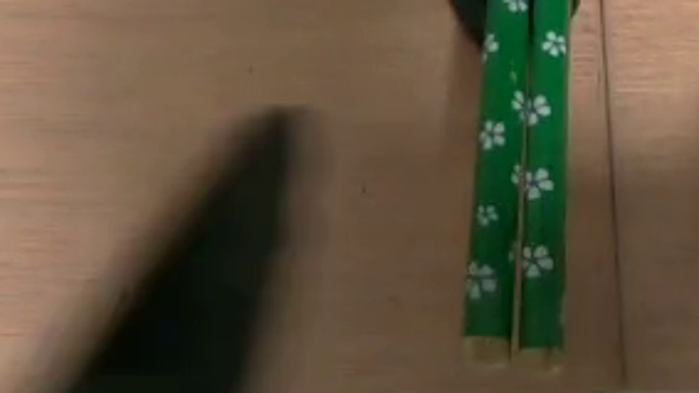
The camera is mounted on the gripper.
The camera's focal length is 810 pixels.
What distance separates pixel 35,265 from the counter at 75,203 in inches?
0.5 in
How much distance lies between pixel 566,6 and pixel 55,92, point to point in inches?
3.8 in
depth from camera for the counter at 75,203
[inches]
6.1 in
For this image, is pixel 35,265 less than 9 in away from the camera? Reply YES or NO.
YES
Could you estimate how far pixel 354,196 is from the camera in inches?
5.9 in
